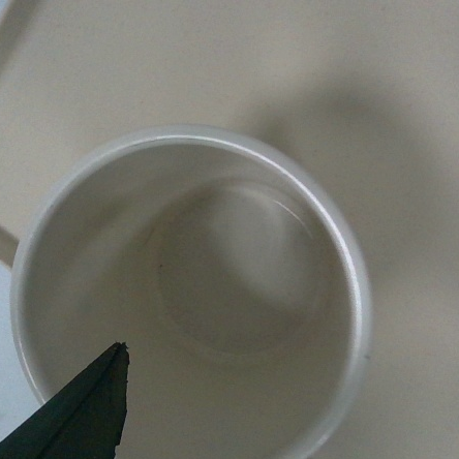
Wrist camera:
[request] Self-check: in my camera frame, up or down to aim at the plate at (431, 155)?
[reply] up
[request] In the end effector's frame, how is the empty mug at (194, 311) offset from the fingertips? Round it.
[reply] 3 cm to the left; 5 cm down; 8 cm forward
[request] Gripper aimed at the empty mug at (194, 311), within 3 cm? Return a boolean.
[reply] false
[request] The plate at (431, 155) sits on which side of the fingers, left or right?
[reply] right
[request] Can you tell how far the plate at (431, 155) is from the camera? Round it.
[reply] 17 cm
